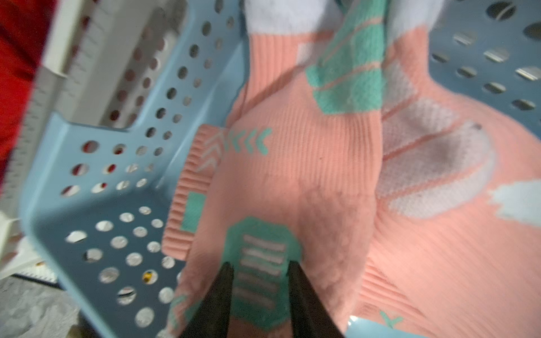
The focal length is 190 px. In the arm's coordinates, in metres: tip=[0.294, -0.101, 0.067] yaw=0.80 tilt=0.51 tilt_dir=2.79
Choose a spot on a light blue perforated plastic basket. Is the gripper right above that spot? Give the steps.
Light blue perforated plastic basket: at (68, 201)
Spot straight below the gripper: (263, 273)
Offset right in the image ≈ -0.116 m
Offset up in the image ≈ 0.031 m
Image right, in the arm's axes = (cos(yaw), sin(yaw)) = (cos(0.80), sin(0.80)) = (0.697, 0.717)
Image up, in the arm's axes = (-sin(yaw), cos(yaw)) = (-0.717, 0.697)
Move = offset right × image right + offset up × image up = -0.116 × (0.697, 0.717) + 0.031 × (-0.717, 0.697) = (-0.103, -0.062) m
Target = tip + move = (0.294, -0.101) + (-0.103, -0.062) = (0.191, -0.163) m
Length of the move = √((-0.103)² + (-0.062)²) = 0.120 m
Lined up (within 0.02 m)? 0.120 ≥ 0.02, so no
